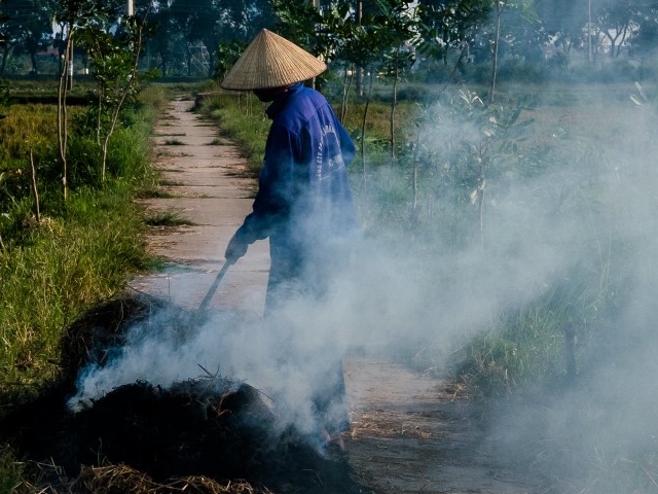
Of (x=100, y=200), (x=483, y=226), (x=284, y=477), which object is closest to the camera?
(x=284, y=477)

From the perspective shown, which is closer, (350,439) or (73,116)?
(350,439)

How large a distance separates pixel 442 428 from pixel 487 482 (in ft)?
2.15

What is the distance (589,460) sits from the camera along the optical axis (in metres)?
4.47

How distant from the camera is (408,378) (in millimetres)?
5760

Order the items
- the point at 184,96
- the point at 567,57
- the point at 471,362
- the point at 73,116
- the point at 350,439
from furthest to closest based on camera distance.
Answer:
the point at 184,96, the point at 73,116, the point at 567,57, the point at 471,362, the point at 350,439

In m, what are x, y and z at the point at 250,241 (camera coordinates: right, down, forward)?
(-0.34, -0.02, 5.31)

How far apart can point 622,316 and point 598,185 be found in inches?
115

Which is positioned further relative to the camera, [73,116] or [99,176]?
[73,116]

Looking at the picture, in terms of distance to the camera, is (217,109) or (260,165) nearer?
(260,165)

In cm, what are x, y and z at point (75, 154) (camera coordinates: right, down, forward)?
(-298, -108, 1439)

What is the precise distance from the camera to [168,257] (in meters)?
8.76

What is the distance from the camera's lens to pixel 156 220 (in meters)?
10.7

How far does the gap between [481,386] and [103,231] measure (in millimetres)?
4155

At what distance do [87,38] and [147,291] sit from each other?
4303mm

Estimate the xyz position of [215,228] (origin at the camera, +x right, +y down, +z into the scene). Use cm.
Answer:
(-96, -15, 1034)

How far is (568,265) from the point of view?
23.9 feet

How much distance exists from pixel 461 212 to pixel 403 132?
216 inches

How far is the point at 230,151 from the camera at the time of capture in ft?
64.8

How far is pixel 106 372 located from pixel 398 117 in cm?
2288

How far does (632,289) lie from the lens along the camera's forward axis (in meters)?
6.51

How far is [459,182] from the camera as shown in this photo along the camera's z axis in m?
8.40

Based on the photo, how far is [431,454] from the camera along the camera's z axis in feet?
15.2
